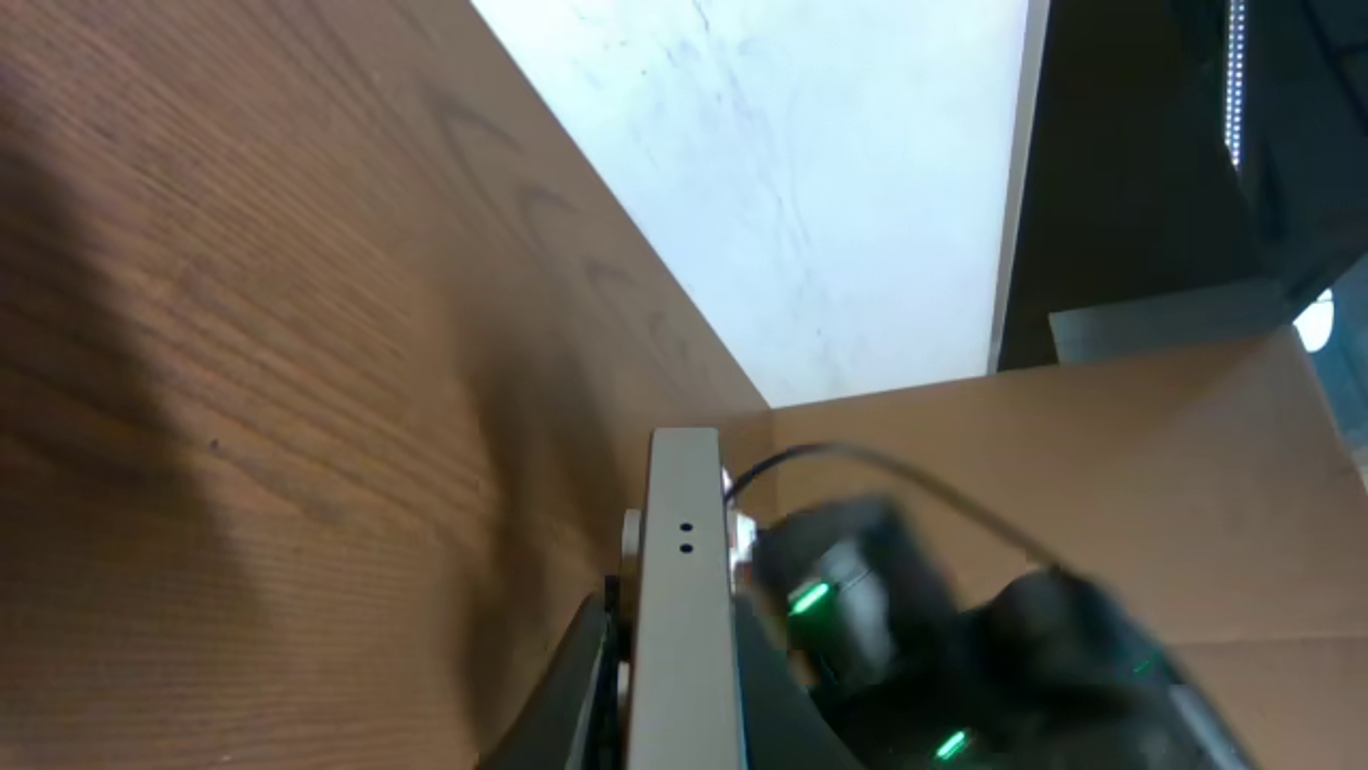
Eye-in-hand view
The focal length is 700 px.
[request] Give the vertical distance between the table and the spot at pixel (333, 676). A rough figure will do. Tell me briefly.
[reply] Its height is 0.00 m.
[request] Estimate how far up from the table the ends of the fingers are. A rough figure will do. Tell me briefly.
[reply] I'd estimate 0.20 m.
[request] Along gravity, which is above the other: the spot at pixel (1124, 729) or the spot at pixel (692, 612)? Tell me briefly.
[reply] The spot at pixel (1124, 729) is higher.
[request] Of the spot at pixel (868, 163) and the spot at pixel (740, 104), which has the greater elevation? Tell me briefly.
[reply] It's the spot at pixel (868, 163).
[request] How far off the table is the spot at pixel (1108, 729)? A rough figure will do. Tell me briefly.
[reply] Its height is 0.29 m.
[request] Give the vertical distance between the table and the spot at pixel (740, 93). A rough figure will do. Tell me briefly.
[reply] It's 0.15 m up.
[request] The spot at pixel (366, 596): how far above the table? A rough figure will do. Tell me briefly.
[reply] It's 0.00 m up.
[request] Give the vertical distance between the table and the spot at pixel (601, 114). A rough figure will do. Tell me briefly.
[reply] It's 0.03 m up.
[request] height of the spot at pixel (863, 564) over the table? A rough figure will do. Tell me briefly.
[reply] Its height is 0.21 m.
